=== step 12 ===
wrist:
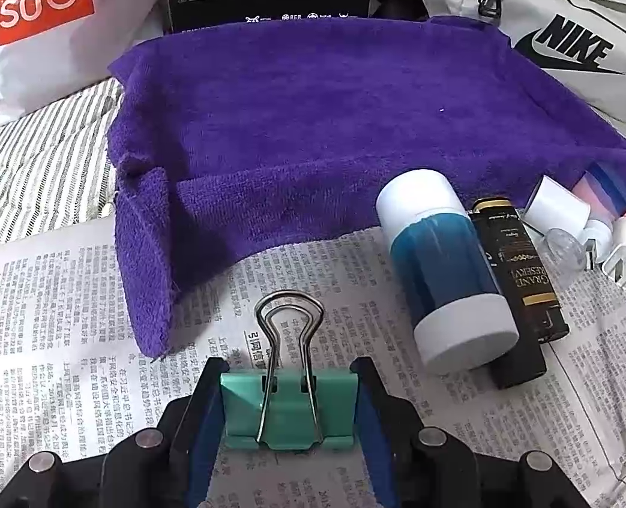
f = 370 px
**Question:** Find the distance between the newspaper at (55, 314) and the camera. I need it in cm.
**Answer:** 13 cm.

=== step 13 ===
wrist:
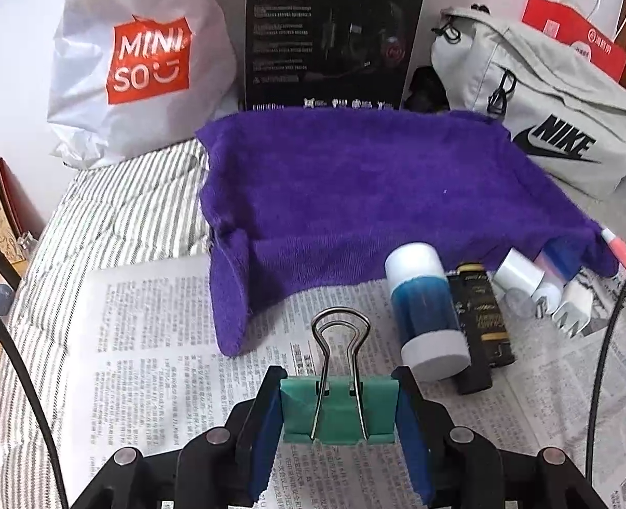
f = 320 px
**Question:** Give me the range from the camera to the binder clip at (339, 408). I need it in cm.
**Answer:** 10 cm.

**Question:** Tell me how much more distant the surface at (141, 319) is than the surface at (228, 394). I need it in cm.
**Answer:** 3 cm.

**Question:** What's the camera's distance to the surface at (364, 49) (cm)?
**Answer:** 34 cm.

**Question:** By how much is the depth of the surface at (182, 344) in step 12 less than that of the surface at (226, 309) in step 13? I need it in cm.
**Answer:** 3 cm.

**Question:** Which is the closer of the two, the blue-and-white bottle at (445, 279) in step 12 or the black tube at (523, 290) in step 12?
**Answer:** The blue-and-white bottle.

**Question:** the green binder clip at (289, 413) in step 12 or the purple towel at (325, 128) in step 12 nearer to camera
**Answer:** The green binder clip.

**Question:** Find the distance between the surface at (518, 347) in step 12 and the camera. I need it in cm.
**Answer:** 12 cm.

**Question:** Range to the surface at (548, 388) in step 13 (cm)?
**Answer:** 15 cm.

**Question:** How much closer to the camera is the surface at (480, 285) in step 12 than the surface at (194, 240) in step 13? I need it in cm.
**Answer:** 12 cm.

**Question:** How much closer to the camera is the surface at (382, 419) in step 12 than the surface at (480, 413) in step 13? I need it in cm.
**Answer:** 6 cm.

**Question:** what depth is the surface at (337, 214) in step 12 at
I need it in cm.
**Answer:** 15 cm.

